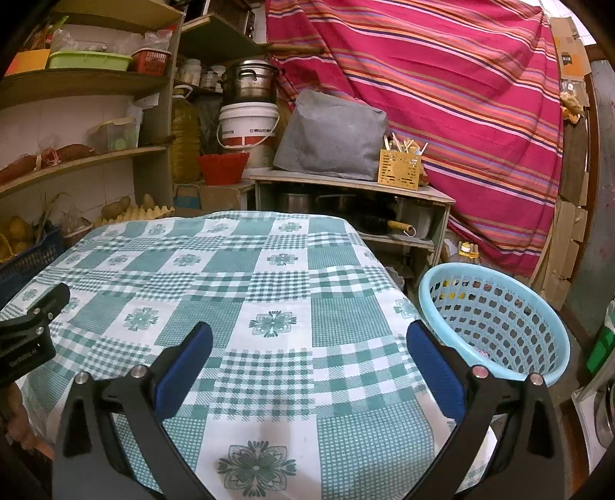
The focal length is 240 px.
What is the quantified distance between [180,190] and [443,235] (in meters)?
1.048

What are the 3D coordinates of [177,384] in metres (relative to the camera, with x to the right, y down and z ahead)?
(-0.049, 0.049, 0.068)

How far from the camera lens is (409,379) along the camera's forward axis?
16.5 cm

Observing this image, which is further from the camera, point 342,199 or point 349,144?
point 342,199

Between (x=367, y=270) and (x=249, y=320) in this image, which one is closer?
(x=249, y=320)

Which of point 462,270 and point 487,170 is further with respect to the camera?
point 487,170

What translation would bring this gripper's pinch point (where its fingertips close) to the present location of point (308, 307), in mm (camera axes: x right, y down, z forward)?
(-1, 25, 135)

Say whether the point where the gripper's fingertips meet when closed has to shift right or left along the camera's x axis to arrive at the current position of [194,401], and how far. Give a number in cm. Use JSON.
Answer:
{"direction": "left", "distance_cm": 8.9}

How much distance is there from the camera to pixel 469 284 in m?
0.334

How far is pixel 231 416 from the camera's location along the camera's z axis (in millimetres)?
135

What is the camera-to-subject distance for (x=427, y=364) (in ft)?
0.272

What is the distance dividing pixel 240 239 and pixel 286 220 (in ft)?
0.433

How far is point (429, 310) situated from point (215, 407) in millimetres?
222

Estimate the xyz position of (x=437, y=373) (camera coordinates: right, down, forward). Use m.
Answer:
(0.050, 0.047, 0.073)

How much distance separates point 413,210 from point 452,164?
0.401 metres

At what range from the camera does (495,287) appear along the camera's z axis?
311 millimetres

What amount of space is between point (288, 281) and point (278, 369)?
0.487 feet

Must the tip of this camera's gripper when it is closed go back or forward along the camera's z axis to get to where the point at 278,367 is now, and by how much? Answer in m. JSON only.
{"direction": "forward", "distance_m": 0.057}

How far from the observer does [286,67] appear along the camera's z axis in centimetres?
101.9

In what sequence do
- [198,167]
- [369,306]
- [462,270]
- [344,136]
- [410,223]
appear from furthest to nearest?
1. [198,167]
2. [410,223]
3. [344,136]
4. [462,270]
5. [369,306]

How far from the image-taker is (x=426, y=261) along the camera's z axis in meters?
0.894

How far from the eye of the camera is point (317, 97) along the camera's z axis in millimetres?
842

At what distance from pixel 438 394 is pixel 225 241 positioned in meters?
0.434

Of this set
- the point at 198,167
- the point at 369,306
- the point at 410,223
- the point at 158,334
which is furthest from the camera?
the point at 198,167

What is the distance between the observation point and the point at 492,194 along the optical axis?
951 mm

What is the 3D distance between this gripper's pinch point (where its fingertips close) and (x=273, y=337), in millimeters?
107

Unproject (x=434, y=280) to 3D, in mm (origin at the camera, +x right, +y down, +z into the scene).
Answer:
(185, 42, 310)
